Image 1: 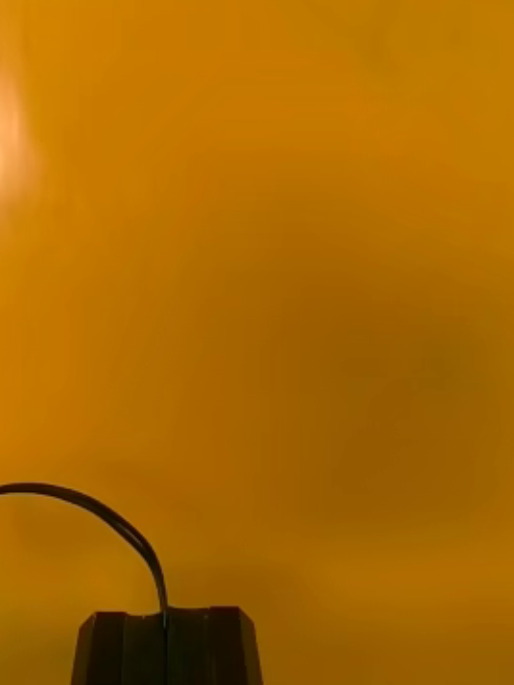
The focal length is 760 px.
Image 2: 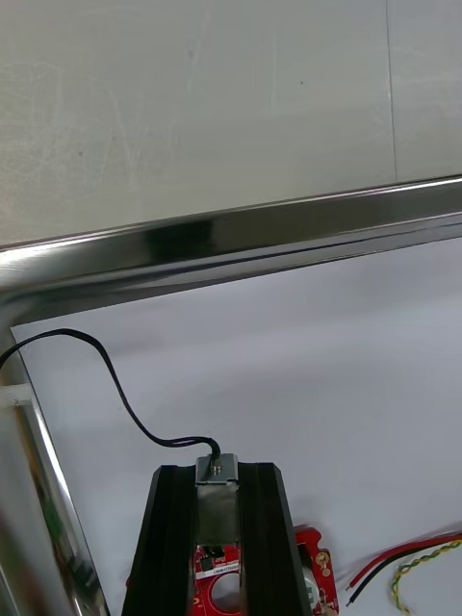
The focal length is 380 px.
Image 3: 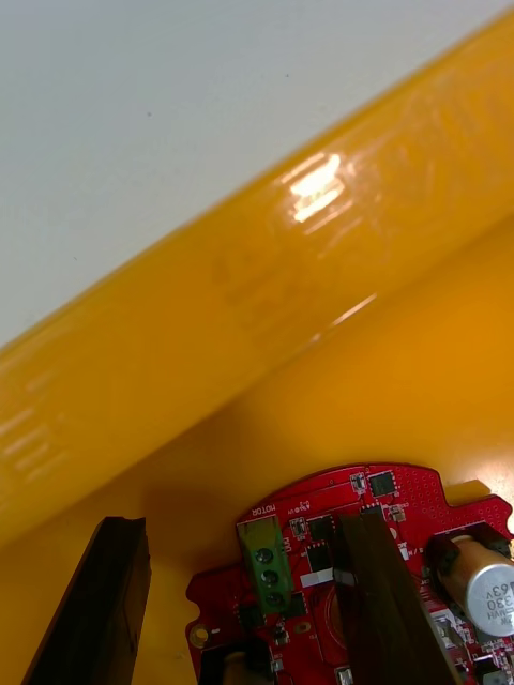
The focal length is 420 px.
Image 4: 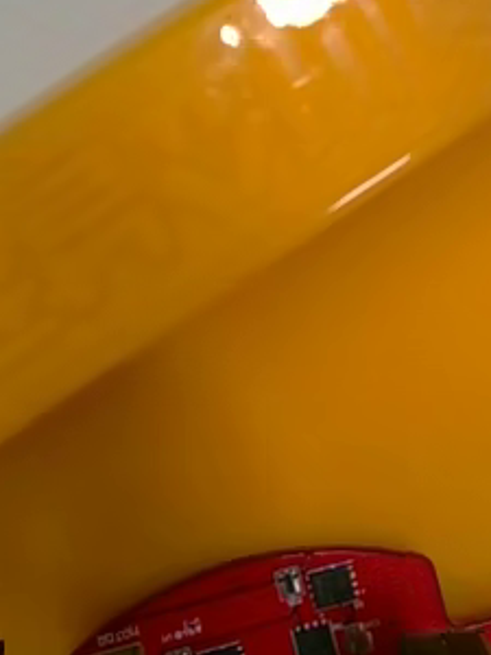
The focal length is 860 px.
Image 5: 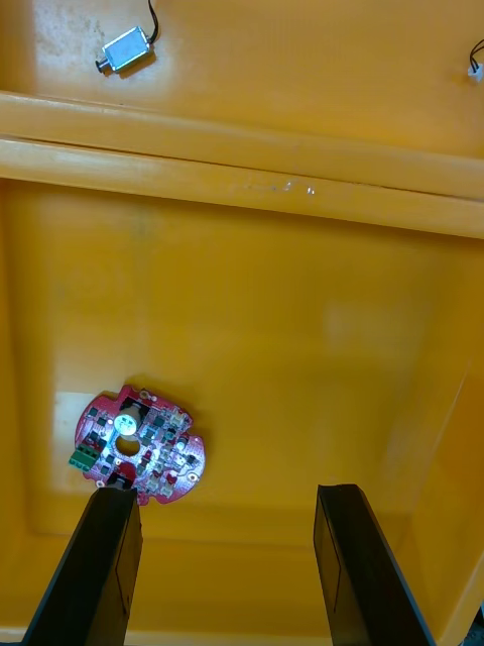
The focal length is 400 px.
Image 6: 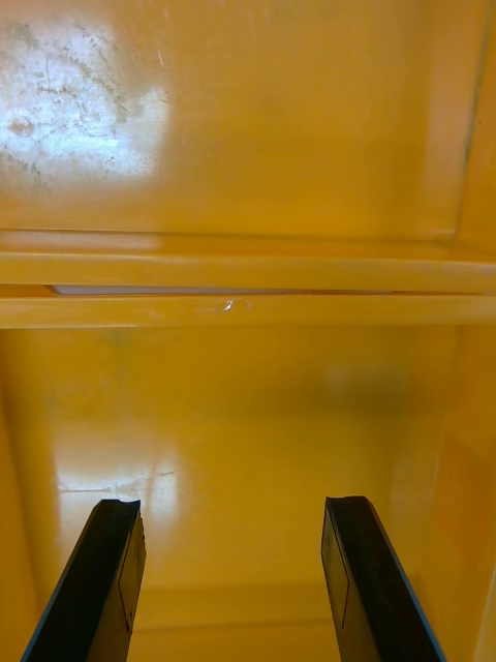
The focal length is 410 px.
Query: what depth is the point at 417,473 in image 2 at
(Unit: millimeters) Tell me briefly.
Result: Somewhere near 170 mm.
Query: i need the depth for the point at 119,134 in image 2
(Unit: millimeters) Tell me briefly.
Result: Somewhere near 124 mm.
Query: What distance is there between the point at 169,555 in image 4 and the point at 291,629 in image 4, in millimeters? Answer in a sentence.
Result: The distance is about 20 mm.
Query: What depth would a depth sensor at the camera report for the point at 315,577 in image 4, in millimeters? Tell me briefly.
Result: Somewhere near 124 mm.
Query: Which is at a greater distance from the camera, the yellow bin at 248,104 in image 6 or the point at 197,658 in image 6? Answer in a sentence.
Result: The point at 197,658 in image 6 is further.
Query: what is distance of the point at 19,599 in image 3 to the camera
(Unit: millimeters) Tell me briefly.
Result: Around 107 mm.
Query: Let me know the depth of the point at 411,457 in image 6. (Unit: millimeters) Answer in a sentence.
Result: It's 291 mm away.
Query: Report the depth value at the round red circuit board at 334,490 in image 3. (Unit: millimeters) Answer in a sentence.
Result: The round red circuit board at 334,490 in image 3 sits about 106 mm away.
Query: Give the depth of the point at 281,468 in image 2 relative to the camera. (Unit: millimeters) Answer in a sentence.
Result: The camera is 160 mm from the point at 281,468 in image 2.
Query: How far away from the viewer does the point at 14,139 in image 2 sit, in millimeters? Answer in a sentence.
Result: The depth is 121 mm.
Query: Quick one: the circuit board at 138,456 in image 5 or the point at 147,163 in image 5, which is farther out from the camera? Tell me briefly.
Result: Probably the circuit board at 138,456 in image 5.
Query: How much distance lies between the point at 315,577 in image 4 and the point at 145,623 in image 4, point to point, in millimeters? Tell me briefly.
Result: Somewhere around 25 mm.
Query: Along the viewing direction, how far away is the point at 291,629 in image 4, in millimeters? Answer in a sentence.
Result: The point at 291,629 in image 4 sits about 125 mm away.
